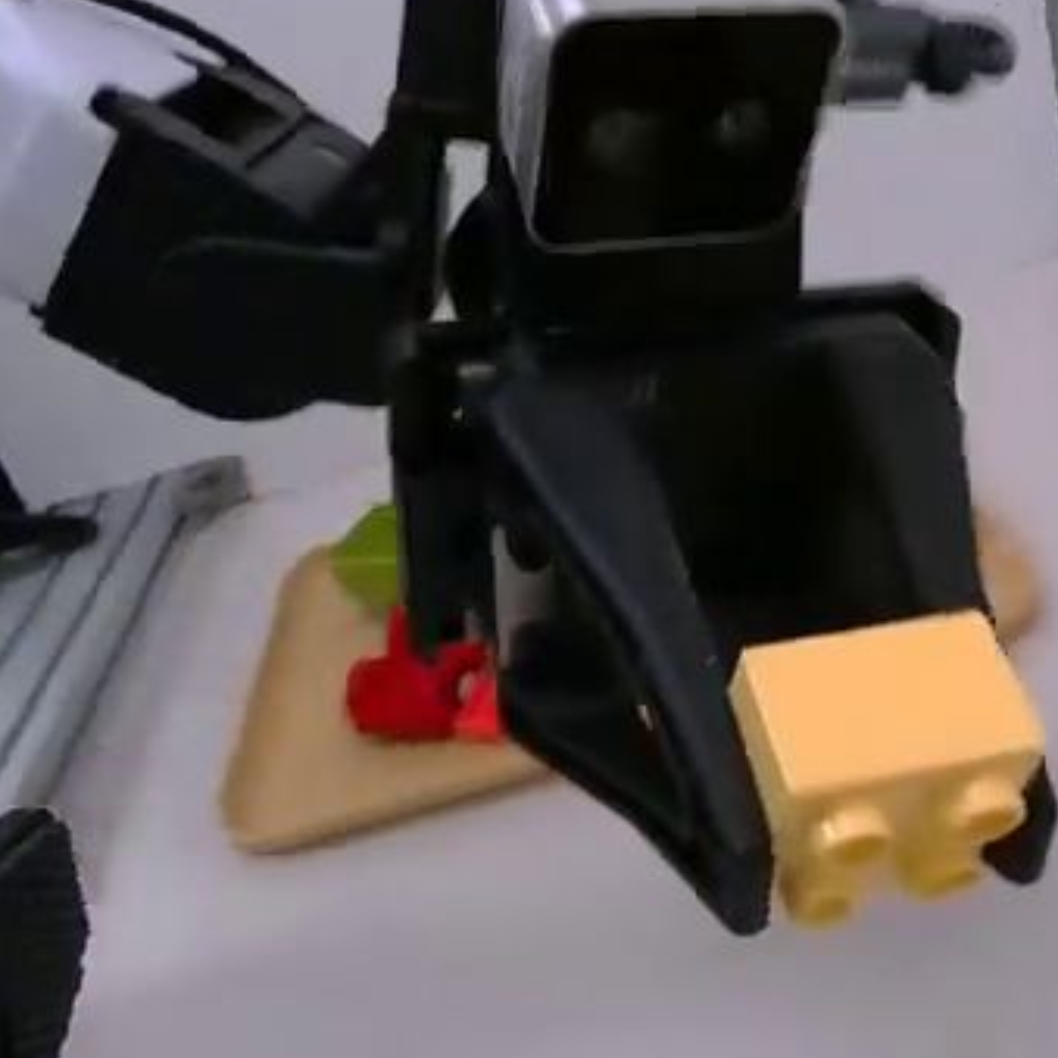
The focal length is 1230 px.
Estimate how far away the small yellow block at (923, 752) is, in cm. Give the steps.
Actual size ≈ 3.4 cm
Edge pixels: (759, 791), (1042, 725)
Size in the image = √((1042 - 759)² + (791 - 725)²) = 291 px
Depth = focal length × actual size / size in the image = 1230 × 3.4 / 291 = 14.4 cm
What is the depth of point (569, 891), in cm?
46.4
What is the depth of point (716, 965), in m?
0.414
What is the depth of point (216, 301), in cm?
26.4
